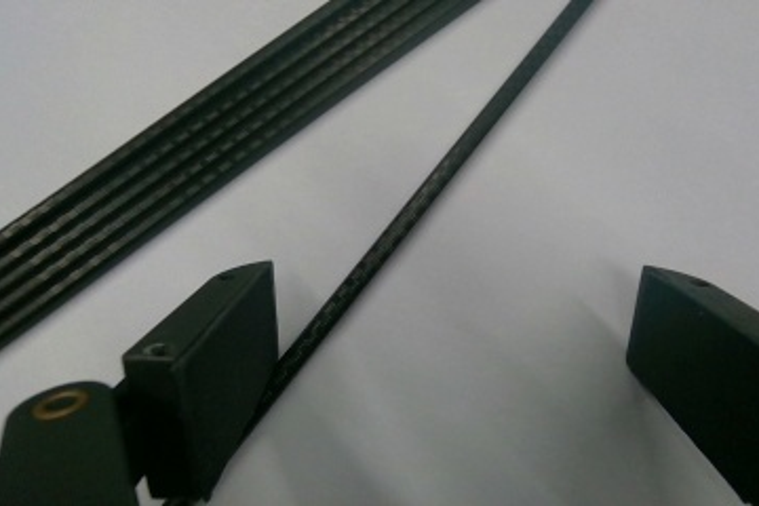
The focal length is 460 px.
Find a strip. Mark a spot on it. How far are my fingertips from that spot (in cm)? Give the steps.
Where the fingertips would meet: at (444, 279), depth ≈ 11.2 cm
Strip: at (39, 262), depth ≈ 11.9 cm
Ahead = object depth − fingertip depth = 11.9 − 11.2 = 0.7 cm
Right of the fingertips ≈ -10.6 cm
Down from the fingertips ≈ -0.4 cm
Straight-line distance = √(ahead² + right² + down²) = √(0.7² + (-10.6)² + (-0.4)²) = 10.6 cm
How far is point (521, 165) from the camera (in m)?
0.127
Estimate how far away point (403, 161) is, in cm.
12.9
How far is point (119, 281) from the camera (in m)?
0.120
